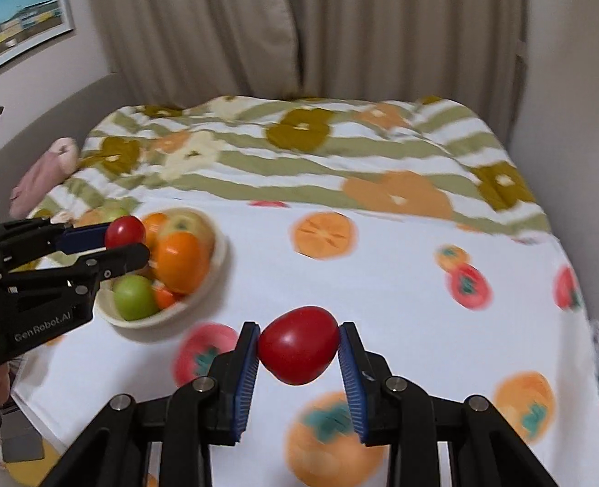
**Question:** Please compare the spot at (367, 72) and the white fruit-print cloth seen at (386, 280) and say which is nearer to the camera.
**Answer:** the white fruit-print cloth seen at (386, 280)

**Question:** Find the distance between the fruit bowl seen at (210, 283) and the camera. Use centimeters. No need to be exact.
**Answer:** around 29 centimeters

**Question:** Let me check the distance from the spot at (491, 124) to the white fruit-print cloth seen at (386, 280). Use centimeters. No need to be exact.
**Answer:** around 130 centimeters

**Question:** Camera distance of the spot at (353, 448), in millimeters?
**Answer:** around 188 millimeters

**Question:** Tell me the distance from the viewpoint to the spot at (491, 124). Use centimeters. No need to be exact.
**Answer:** around 105 centimeters

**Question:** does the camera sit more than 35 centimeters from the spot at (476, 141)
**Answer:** yes

